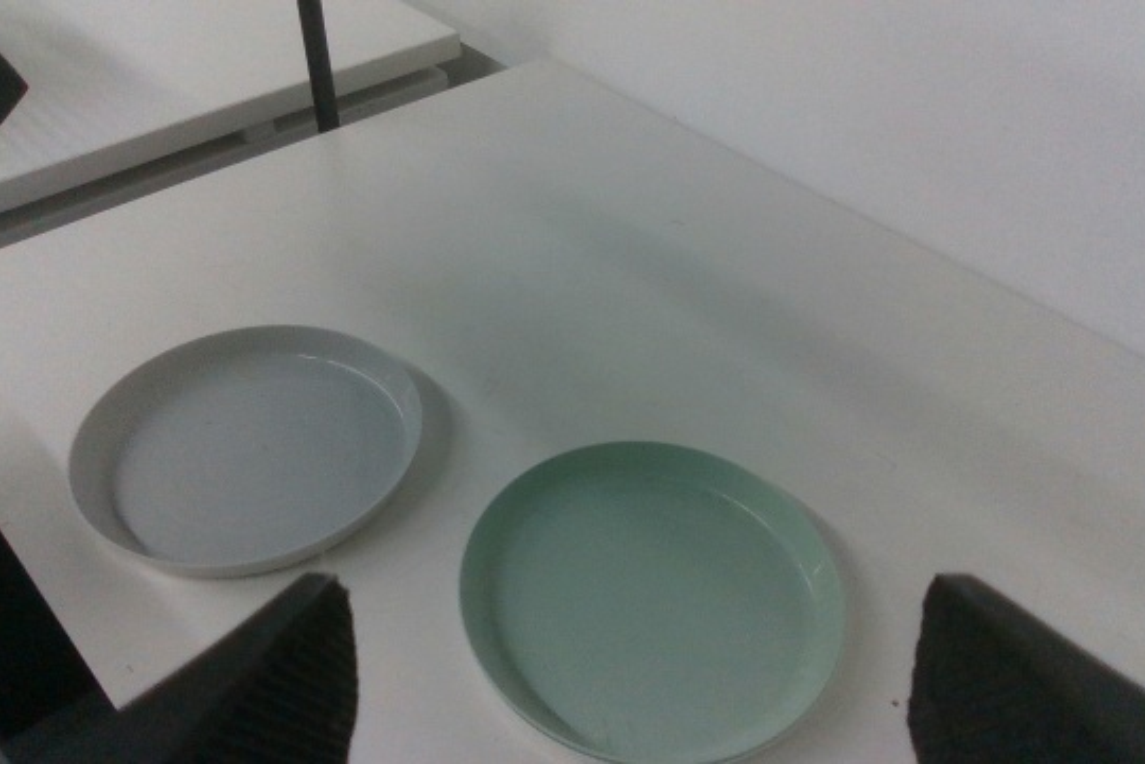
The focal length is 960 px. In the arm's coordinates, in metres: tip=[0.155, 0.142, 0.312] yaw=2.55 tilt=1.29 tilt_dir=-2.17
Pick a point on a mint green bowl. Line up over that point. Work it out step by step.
Mint green bowl: pixel (654, 595)
Going straight down, the gripper lands: below the image
Error right in the image ≈ 0.028 m
Error up in the image ≈ 0.240 m
Image right, in the arm's axes = (cos(yaw), sin(yaw)) = (cos(2.55), sin(2.55)) = (-0.830, 0.558)
Image up, in the arm's axes = (-sin(yaw), cos(yaw)) = (-0.558, -0.830)
Move = error right × image right + error up × image up = 0.028 × (-0.830, 0.558) + 0.240 × (-0.558, -0.830) = (-0.157, -0.184) m
Target = tip + move = (0.155, 0.142) + (-0.157, -0.184) = (-0.002, -0.042) m
Distance to move = √((-0.157)² + (-0.184)²) = 0.242 m
Lined up before moving (within 0.02 m)? 0.242 ≥ 0.02, so no
